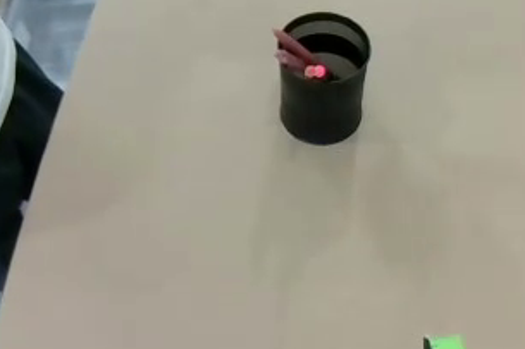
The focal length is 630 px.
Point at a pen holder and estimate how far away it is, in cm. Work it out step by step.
Location: (321, 109)
Edge pixels: (314, 143), (330, 14)
Size in the image = sqrt((330 - 314)^2 + (143 - 14)^2) = 130 px
Real size ≈ 12.3 cm
Depth = focal length * real size / size in the image = 630 * 12.3 / 130 = 59.6 cm
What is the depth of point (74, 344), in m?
0.524
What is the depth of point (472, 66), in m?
0.631
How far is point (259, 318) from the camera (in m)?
0.526
